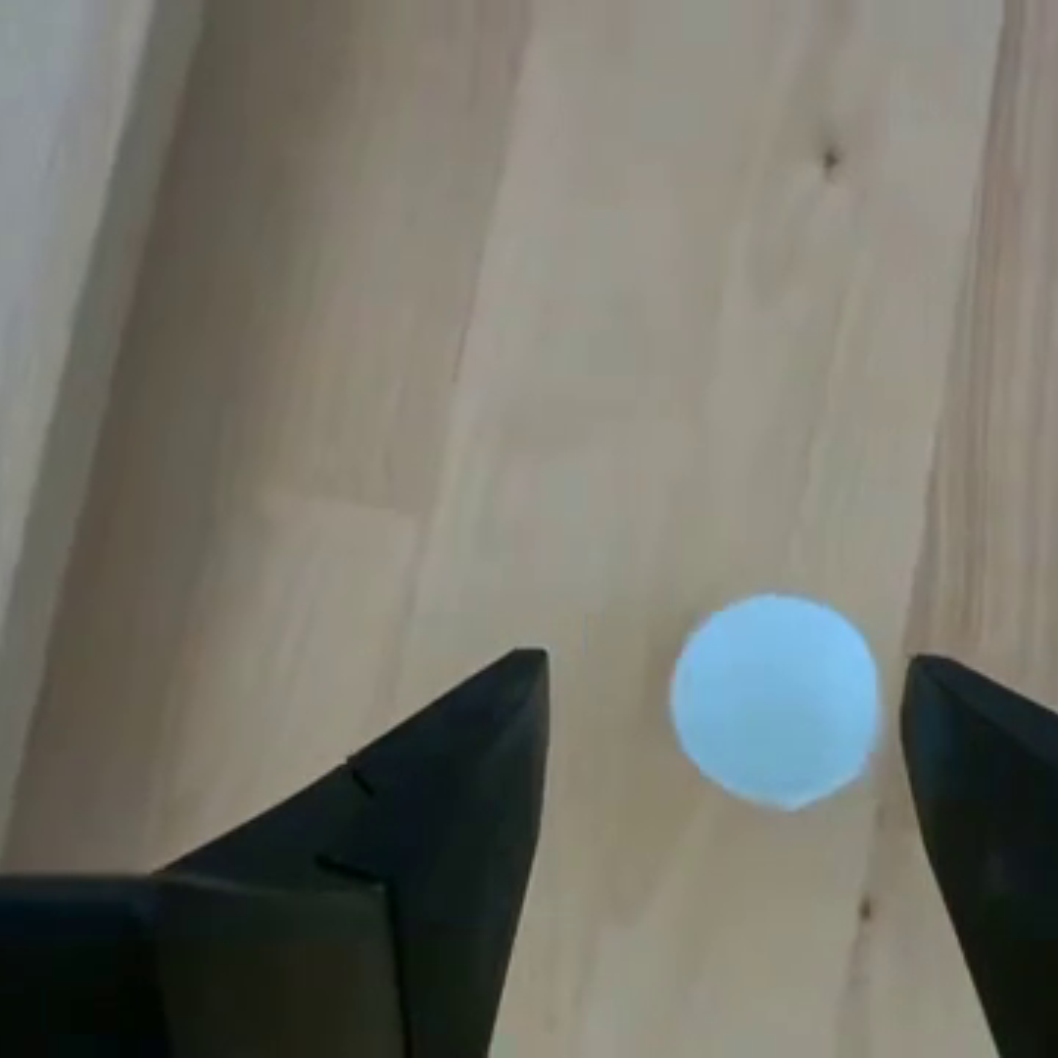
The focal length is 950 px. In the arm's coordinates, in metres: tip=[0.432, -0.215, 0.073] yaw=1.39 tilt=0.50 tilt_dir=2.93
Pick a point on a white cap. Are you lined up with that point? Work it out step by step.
White cap: at (774, 671)
Where the gripper would land: (721, 701)
Offset right in the picture ~ 0.008 m
Offset up in the picture ~ 0.003 m
Picture right, in the arm's axes = (cos(yaw), sin(yaw)) = (cos(1.39), sin(1.39)) = (0.180, 0.984)
Picture up, in the arm's axes = (-sin(yaw), cos(yaw)) = (-0.984, 0.180)
Move = offset right * picture right + offset up * picture up = 0.008 * (0.180, 0.984) + 0.003 * (-0.984, 0.180) = (-0.002, 0.008) m
Target = tip + move = (0.432, -0.215) + (-0.002, 0.008) = (0.430, -0.207) m
Length of the move = sqrt((-0.002)**2 + 0.008**2) = 0.008 m
Lined up (within 0.02 m)? 0.008 < 0.02, so yes
